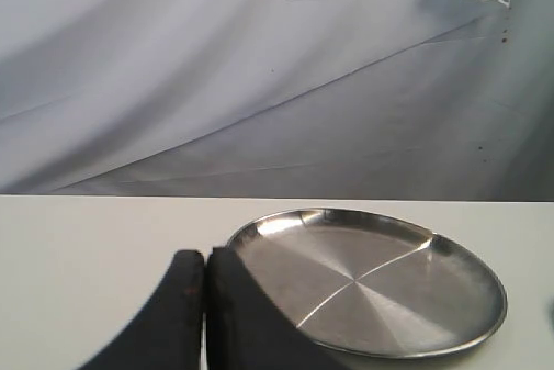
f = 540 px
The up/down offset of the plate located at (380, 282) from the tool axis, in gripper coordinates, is 20 cm down.
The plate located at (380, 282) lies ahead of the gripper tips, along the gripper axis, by 32 cm.
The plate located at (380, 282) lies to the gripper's right.
